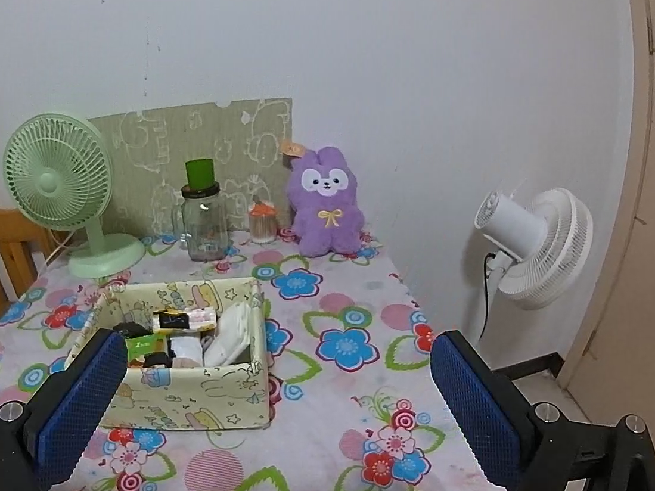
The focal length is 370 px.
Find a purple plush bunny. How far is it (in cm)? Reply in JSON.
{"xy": [322, 187], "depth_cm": 68.5}
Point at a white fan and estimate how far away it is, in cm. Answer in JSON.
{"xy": [543, 241], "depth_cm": 63.1}
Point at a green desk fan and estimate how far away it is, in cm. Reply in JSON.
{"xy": [57, 168], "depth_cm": 51.3}
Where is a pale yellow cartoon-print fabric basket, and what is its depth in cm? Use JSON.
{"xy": [219, 397], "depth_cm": 31.2}
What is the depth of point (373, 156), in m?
0.77
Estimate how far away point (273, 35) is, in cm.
66.2
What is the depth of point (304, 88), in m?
0.71
